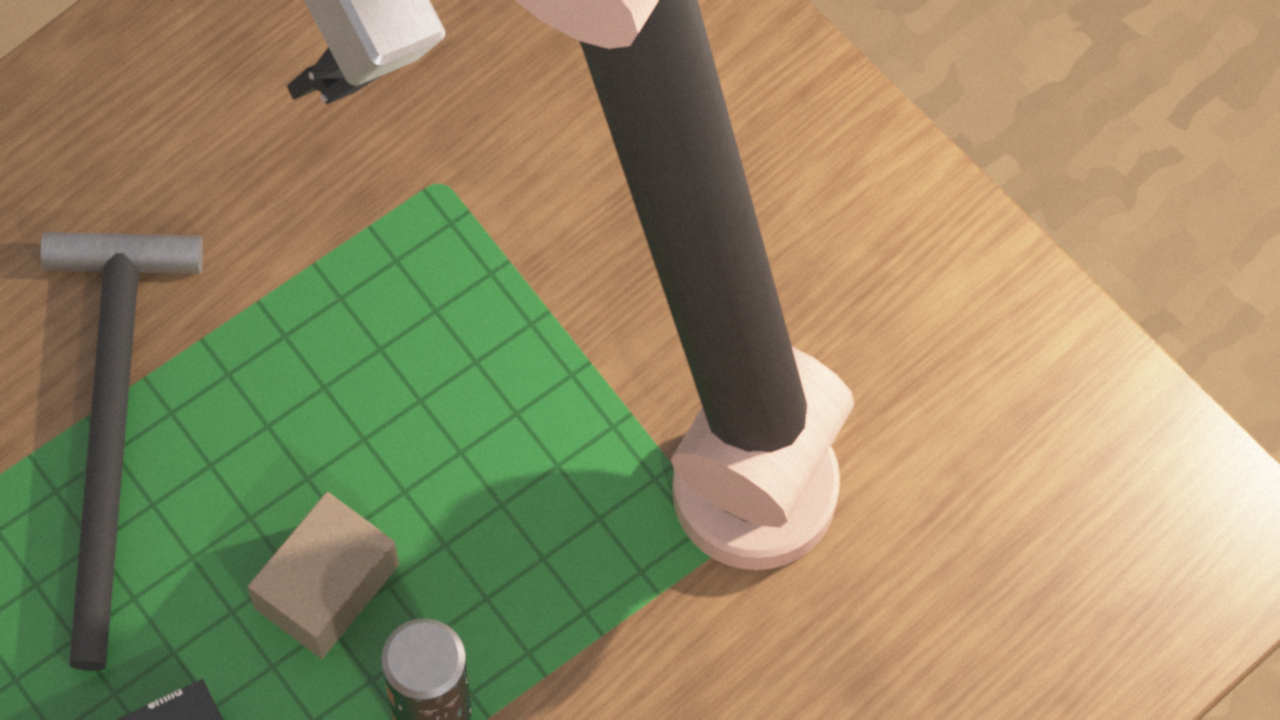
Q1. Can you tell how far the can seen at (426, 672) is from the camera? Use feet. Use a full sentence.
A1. The can seen at (426, 672) is at a depth of 7.0 feet.

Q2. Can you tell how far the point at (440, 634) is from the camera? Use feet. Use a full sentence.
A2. The point at (440, 634) is at a depth of 7.0 feet.

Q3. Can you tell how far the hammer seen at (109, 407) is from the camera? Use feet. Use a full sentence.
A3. The hammer seen at (109, 407) is at a depth of 7.6 feet.

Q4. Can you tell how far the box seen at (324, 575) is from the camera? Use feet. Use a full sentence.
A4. The box seen at (324, 575) is at a depth of 7.4 feet.

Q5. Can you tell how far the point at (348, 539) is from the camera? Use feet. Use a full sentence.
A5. The point at (348, 539) is at a depth of 7.4 feet.

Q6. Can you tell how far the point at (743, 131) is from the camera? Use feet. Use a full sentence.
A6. The point at (743, 131) is at a depth of 8.0 feet.

